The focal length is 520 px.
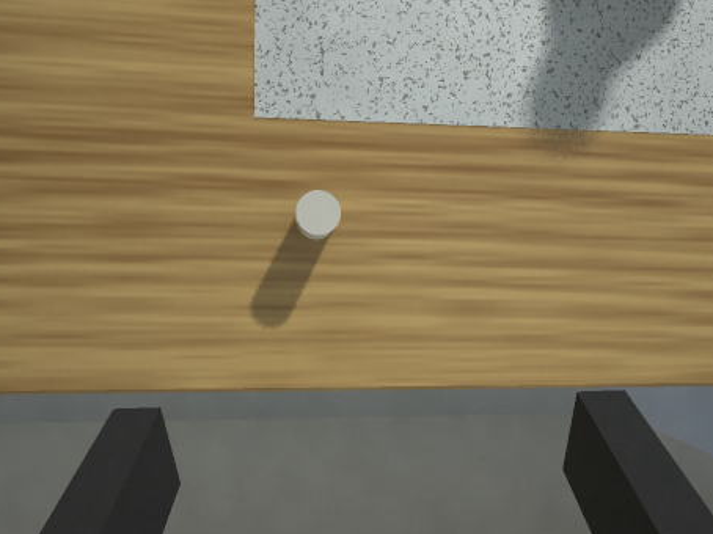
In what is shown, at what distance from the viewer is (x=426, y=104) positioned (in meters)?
0.233

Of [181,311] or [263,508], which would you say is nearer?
[181,311]

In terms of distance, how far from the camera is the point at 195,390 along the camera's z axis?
22.3 cm

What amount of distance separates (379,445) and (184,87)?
2.174 feet

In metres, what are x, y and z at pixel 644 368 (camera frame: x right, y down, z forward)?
(0.135, 0.047, 0.244)

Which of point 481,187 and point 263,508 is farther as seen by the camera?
point 263,508

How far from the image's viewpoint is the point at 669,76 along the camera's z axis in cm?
24.6

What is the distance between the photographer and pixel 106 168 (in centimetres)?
21.8

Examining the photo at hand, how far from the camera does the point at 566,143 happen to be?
0.240 metres

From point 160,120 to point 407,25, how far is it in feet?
0.378

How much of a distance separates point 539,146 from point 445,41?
0.064 m

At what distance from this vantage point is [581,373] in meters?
0.241

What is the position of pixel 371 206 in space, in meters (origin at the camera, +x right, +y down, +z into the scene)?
(0.007, -0.027, 0.230)

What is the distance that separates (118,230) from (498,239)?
16.5cm

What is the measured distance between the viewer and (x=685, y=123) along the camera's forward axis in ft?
0.808

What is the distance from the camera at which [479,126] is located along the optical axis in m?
0.236

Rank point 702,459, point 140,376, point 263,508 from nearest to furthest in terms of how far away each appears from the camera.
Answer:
point 140,376 < point 263,508 < point 702,459
